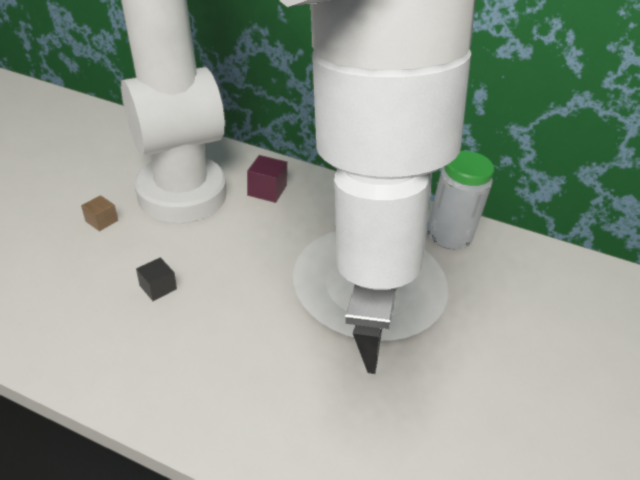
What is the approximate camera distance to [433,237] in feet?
2.525

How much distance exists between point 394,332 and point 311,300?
0.339 ft

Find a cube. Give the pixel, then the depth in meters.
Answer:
(99,213), 0.733 meters

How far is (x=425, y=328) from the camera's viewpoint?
647mm

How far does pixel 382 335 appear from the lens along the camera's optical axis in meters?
0.636

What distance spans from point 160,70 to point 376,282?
0.484 m

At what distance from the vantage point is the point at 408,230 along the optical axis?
0.273m

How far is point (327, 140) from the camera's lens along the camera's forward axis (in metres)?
0.269

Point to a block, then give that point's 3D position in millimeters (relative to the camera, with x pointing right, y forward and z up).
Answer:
(267, 178), at (-73, 795, 86)

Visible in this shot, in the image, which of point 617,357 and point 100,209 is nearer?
point 617,357

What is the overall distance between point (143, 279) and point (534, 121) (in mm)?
775

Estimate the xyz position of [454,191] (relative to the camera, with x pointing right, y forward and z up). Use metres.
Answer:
(0.167, 0.707, 0.060)

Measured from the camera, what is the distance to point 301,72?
1201mm

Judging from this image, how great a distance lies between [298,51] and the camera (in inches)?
46.22

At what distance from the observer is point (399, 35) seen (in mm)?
227

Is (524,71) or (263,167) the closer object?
(263,167)

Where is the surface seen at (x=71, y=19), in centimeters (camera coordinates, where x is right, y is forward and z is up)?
(-59.7, 136.8, 53.0)

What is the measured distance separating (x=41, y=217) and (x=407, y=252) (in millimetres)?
637

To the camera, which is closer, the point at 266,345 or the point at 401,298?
the point at 266,345
